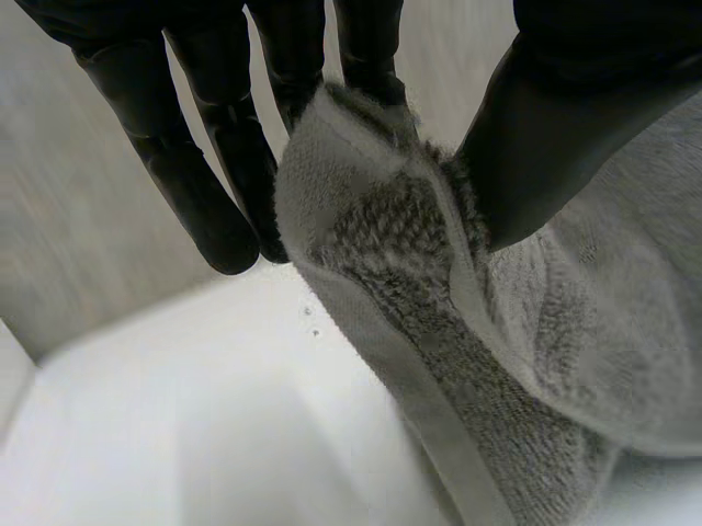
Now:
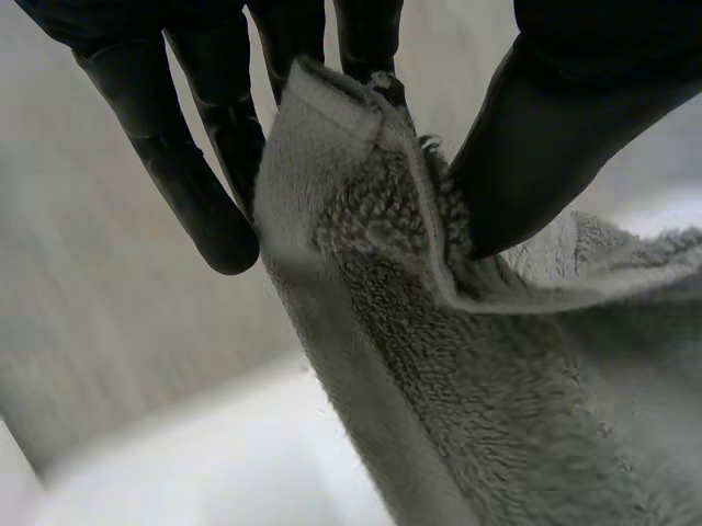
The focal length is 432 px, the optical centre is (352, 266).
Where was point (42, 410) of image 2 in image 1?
[36, 307]
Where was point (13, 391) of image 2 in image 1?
[6, 289]
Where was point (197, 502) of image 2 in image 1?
[196, 372]
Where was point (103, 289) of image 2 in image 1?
[86, 191]
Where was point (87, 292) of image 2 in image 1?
[70, 193]
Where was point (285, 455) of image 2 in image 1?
[273, 334]
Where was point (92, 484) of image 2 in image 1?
[94, 368]
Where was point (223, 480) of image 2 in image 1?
[217, 356]
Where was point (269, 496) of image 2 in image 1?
[261, 364]
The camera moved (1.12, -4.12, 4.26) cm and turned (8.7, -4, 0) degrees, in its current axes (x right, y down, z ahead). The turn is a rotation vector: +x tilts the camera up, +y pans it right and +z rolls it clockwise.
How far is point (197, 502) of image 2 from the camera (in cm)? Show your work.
Match in image 1: (196, 372)
Lens distortion: small
Corrected for the turn = (196, 372) rotated by (-8.7, 4, 0) degrees = (222, 441)
Parallax in y = 441 - 502 = -61 px
Pixels from centre = 441 - 266 = 175 px
Depth = (focal length * move down - pixels from centre * move ahead) / parallax = (432 * (-4.12) - 175 * 4.26) / (-61) = (-1779.84 - 745.5) / (-61) = -2525.34 / (-61) = 41.4 cm
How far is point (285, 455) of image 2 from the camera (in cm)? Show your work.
Match in image 1: (273, 334)
Lens distortion: small
Corrected for the turn = (273, 334) rotated by (-8.7, 4, 0) degrees = (302, 402)
Parallax in y = 402 - 455 = -53 px
Pixels from centre = 402 - 266 = 136 px
Depth = (focal length * move down - pixels from centre * move ahead) / parallax = (432 * (-4.12) - 136 * 4.26) / (-53) = (-1779.84 - 579.36) / (-53) = -2359.2 / (-53) = 44.5 cm
